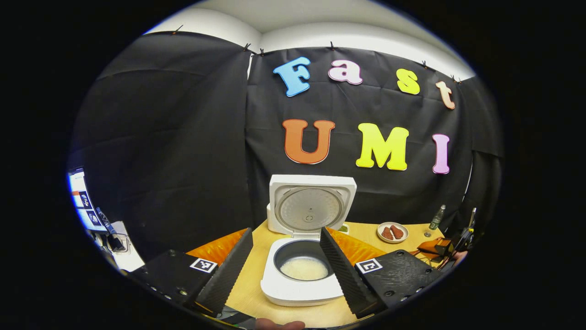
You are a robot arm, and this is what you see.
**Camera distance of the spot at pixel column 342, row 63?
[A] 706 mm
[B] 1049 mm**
A

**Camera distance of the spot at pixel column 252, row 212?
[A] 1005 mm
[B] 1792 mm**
A

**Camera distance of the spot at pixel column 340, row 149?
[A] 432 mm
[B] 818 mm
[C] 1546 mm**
B

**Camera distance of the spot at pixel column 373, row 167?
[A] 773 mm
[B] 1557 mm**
A

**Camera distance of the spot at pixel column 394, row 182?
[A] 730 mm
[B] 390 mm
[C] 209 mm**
A

